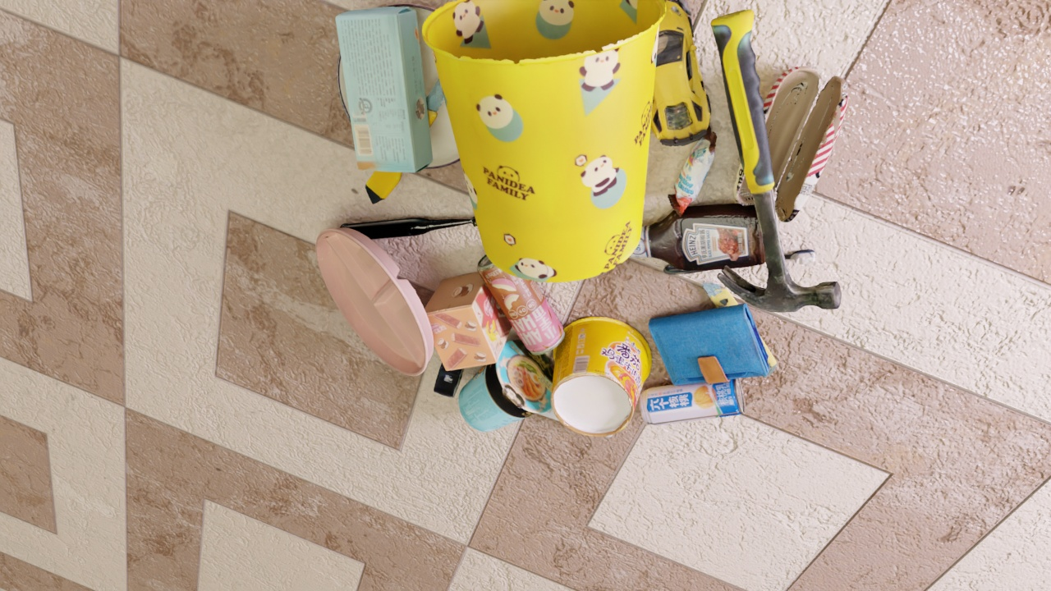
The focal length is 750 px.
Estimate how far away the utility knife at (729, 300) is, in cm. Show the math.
Edges: (706, 282), (777, 366)
Actual span across the line of sight ≈ 14.2 cm
Apparent span = √((777 - 706)² + (366 - 282)²) = 110 px
Depth = focal length × actual span / apparent span = 750 × 14.2 / 110 = 96.8 cm
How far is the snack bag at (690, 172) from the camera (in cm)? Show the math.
Edges: (712, 130), (676, 212)
Actual span across the line of sight ≈ 10.2 cm
Apparent span = √((712 - 676)² + (212 - 130)²) = 90 px
Depth = focal length × actual span / apparent span = 750 × 10.2 / 90 = 85.0 cm
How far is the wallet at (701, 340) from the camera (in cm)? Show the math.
Edges: (660, 355), (762, 340)
Actual span across the line of sight ≈ 13.3 cm
Apparent span = √((762 - 660)² + (355 - 340)²) = 103 px
Depth = focal length × actual span / apparent span = 750 × 13.3 / 103 = 96.8 cm
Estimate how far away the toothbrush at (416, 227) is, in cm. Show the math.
Edges: (353, 229), (475, 219)
Actual span across the line of sight ≈ 16.1 cm
Apparent span = √((475 - 353)² + (229 - 219)²) = 122 px
Depth = focal length × actual span / apparent span = 750 × 16.1 / 122 = 99.0 cm
